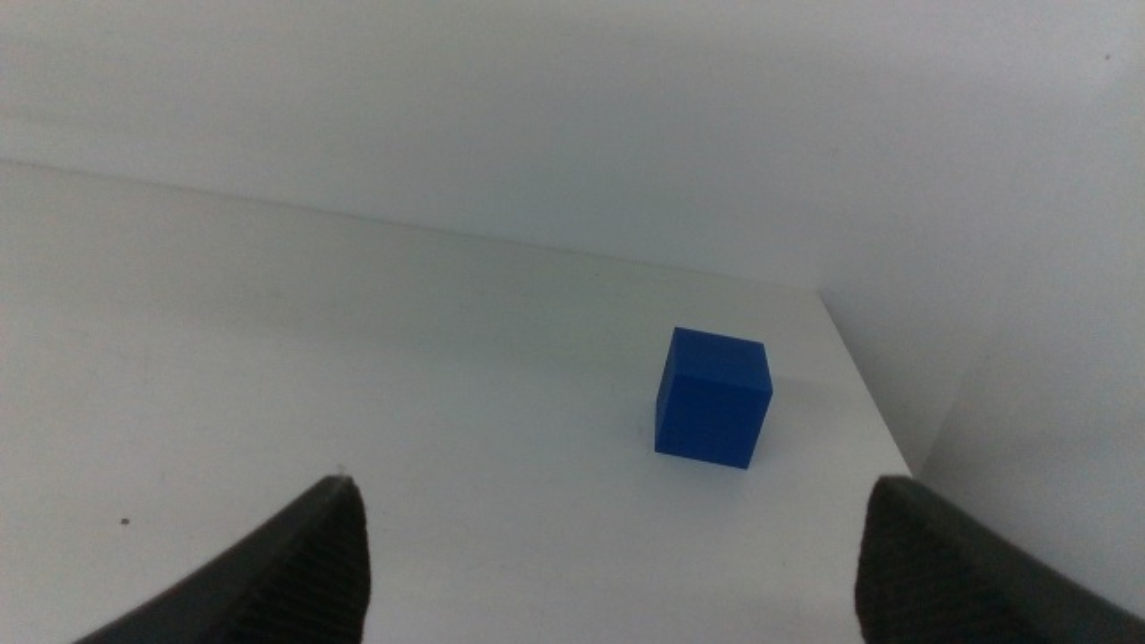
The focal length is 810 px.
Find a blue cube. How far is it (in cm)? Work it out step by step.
Location: (712, 399)
Opposite edges: (702, 460), (726, 337)
Apparent size = √((726 - 702)² + (460 - 337)²) = 125 px
True size ≈ 6.6 cm
Distance = focal length × true size / apparent size = 810 × 6.6 / 125 = 42.8 cm
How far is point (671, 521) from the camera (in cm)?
39.1
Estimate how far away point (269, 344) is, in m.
0.46
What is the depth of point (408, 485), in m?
0.38
